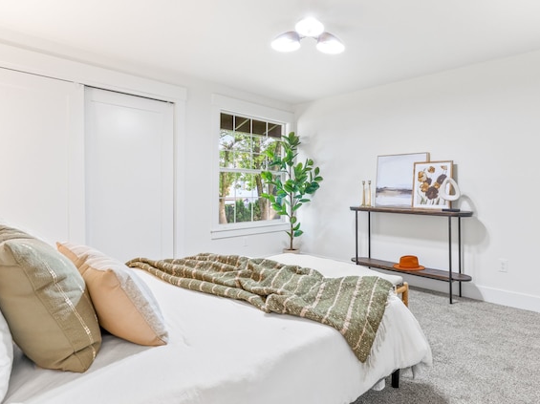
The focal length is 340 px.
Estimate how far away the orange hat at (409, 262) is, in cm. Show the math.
Endpoints: (393, 266), (424, 267)
Real size ≈ 33.1 cm
Size in pixels = √((424 - 393)² + (267 - 266)²) = 31 px
Distance from the camera = focal length × real size / size in pixels = 340 × 33.1 / 31 = 363.0 cm
